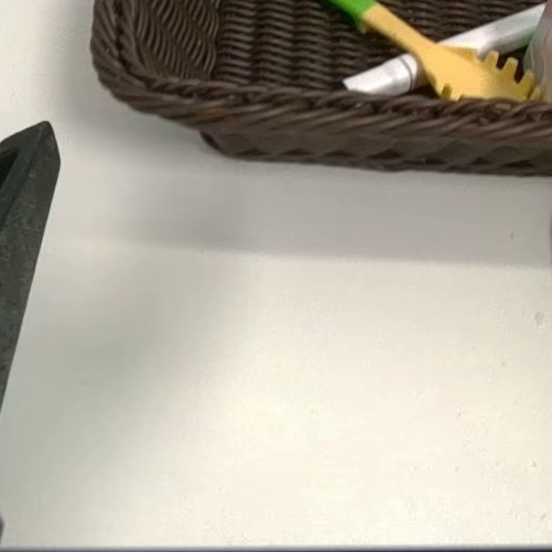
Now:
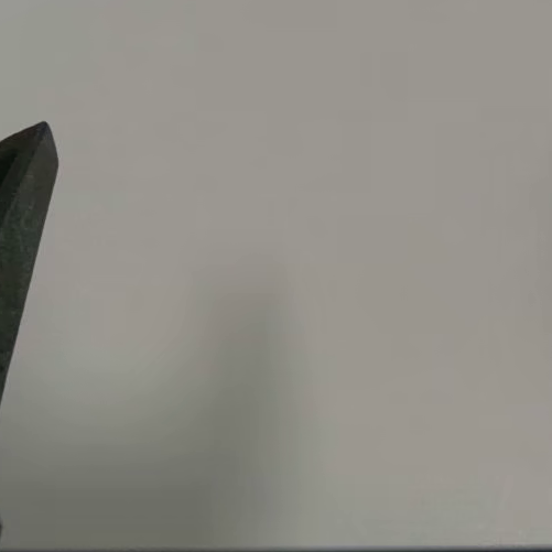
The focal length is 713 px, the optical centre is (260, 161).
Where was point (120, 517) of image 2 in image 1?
out of view
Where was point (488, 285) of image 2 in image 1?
out of view
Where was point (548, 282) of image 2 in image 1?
out of view
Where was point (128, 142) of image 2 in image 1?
out of view
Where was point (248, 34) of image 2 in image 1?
out of view
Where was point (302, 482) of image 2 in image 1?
out of view
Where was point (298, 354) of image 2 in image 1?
out of view
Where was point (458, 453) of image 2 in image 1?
out of view
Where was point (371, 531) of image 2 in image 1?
out of view
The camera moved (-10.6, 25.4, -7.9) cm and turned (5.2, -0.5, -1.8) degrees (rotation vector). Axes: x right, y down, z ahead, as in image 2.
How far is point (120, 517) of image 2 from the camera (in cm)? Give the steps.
Same point in image 1: out of view, so can't triangulate
Estimated depth ≈ 22.7 cm
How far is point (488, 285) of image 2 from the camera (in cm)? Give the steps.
Same point in image 1: out of view, so can't triangulate
Estimated depth ≈ 26.6 cm
